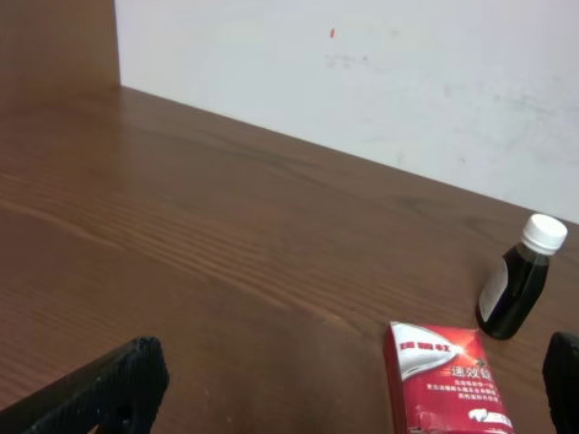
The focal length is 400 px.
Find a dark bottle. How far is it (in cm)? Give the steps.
Location: (518, 287)
Endpoints: (486, 332), (556, 218)
Apparent span = √((556 − 486)² + (332 − 218)²) = 134 px
Real span ≈ 11.6 cm
Distance from the camera = focal length × real span / apparent span = 400 × 11.6 / 134 = 34.6 cm
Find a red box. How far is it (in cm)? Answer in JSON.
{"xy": [449, 379], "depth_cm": 25.8}
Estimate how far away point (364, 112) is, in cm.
58.8
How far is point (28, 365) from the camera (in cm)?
24.9
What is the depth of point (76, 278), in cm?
31.5
